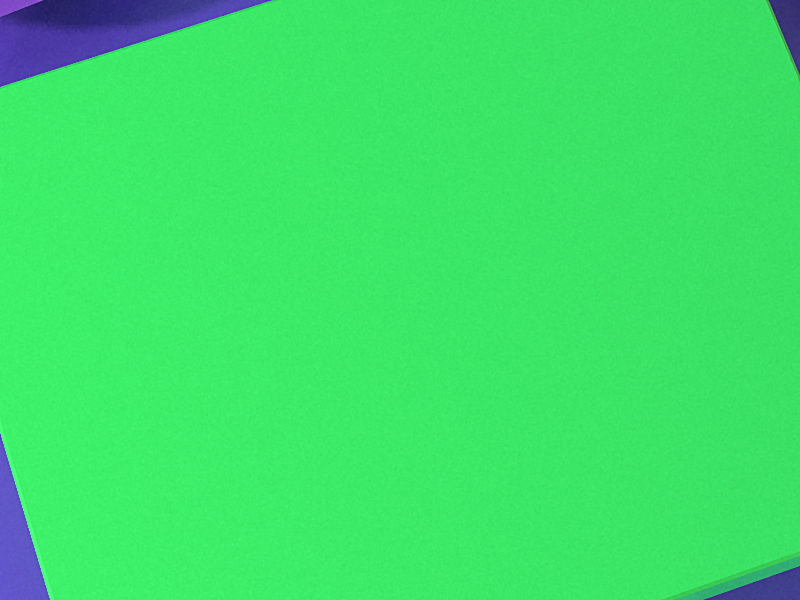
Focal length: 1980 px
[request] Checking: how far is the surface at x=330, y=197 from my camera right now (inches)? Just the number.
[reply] 16.2
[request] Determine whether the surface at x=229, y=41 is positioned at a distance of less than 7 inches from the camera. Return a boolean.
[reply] false
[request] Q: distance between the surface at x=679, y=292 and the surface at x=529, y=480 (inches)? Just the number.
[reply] 2.0
